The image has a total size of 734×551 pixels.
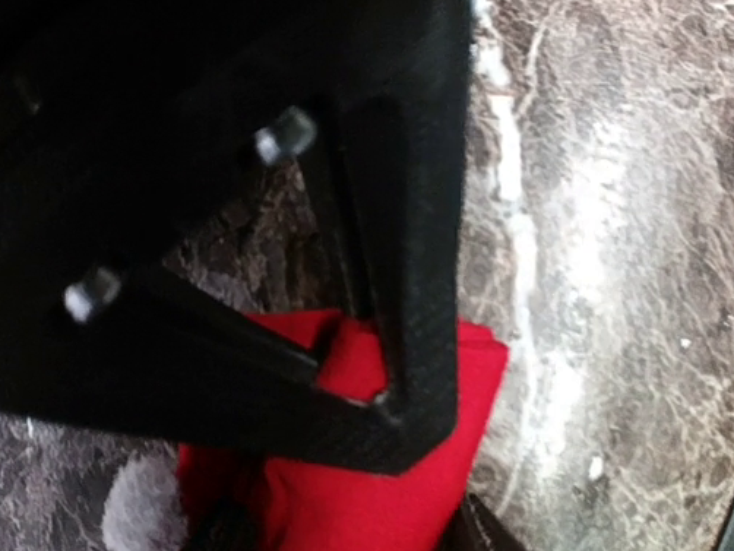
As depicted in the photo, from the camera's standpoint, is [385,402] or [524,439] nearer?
[385,402]

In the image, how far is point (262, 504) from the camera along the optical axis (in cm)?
8.5

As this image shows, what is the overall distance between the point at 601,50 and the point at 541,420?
3.39 inches

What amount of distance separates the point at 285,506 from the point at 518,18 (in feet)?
0.382

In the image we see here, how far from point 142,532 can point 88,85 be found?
0.091 m

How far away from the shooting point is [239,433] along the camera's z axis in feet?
0.192

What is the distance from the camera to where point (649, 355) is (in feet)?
0.321

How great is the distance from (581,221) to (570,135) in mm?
19

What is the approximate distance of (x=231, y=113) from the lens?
0.035 meters

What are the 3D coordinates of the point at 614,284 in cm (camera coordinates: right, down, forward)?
(5.4, 0.2, 10.0)

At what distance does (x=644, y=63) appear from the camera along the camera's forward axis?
10.2 cm

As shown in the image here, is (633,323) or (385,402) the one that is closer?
(385,402)

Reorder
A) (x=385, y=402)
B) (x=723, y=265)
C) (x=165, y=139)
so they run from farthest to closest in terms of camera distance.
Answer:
1. (x=723, y=265)
2. (x=385, y=402)
3. (x=165, y=139)

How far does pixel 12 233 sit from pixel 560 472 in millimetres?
106

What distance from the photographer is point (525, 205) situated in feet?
0.337

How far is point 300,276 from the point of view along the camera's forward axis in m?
0.106

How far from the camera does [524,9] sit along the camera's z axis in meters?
0.106

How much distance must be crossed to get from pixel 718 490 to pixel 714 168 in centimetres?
7.7

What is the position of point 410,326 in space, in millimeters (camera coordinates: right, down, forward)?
(6, 7, 65)

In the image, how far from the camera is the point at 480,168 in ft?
0.342

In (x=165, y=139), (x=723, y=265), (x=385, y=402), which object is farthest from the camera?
(x=723, y=265)

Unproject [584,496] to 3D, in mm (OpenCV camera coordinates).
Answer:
(48, 49, 97)

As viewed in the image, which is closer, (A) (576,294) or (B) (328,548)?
(B) (328,548)
